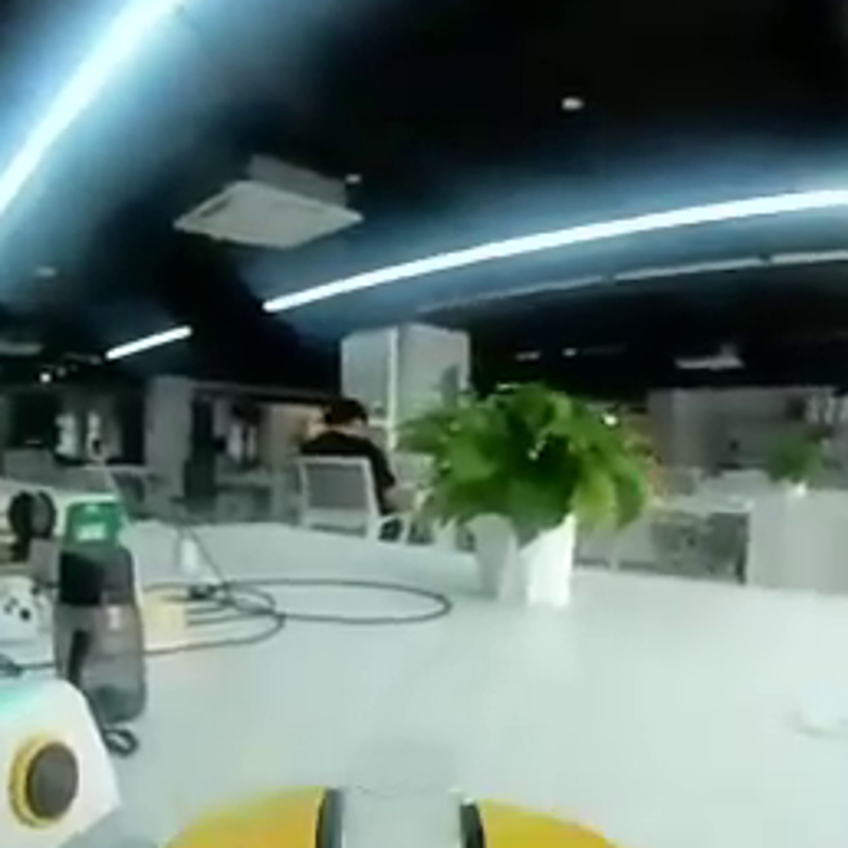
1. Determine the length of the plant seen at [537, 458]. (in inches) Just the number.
12
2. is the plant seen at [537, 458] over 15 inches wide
no
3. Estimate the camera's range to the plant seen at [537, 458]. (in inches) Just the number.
36
